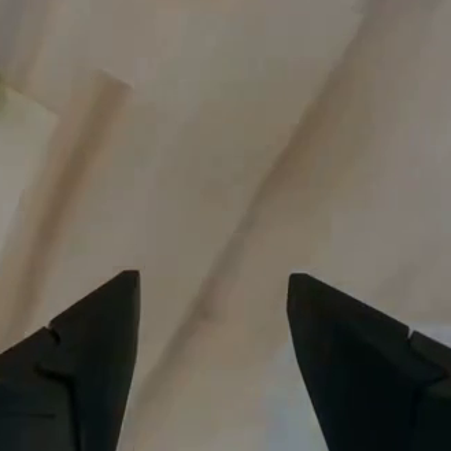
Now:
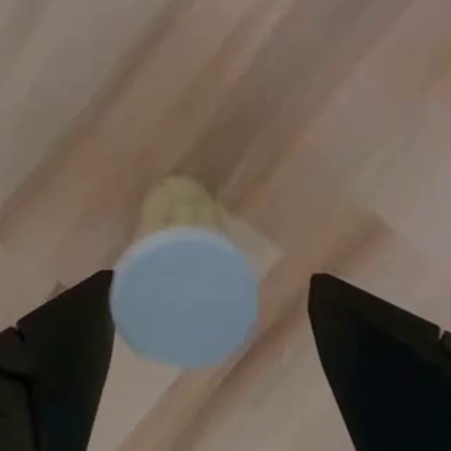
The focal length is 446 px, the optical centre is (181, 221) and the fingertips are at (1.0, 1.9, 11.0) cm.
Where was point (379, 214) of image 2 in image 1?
[109, 72]
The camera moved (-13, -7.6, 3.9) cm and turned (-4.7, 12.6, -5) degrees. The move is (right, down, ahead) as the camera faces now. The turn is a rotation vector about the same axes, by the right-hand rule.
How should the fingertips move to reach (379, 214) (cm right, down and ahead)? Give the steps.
Same point in image 1: (109, 72)
Lens distortion: small
Without the rotation = (109, 72) rotated by (4.7, -12.6, 5) degrees = (15, 9)
Parallax in x = 15 − 379 = -364 px
Pixels from centre = 15 − 181 = -166 px
Depth = (focal length × move right − pixels from centre × move ahead) / parallax = (446 × (-13) − (-166) × 3.9) / (-364) = (-5798 − (-647.4)) / (-364) = -5150.6 / (-364) = 14.2 cm
Right of the camera = (x − centre x) × depth / focal length = (379 − 181) × 14.2 / 446 = 6.3 cm
Down from the camera = (y − centre y) × depth / focal length = (214 − 221) × 14.2 / 446 = -0.2 cm
Offset = (right, down, depth) − fingertips = (6.3, -0.2, 14.2) − (1.0, 1.9, 11.0) = (5.3, -2.1, 3.2) cm
Between the fingers? no
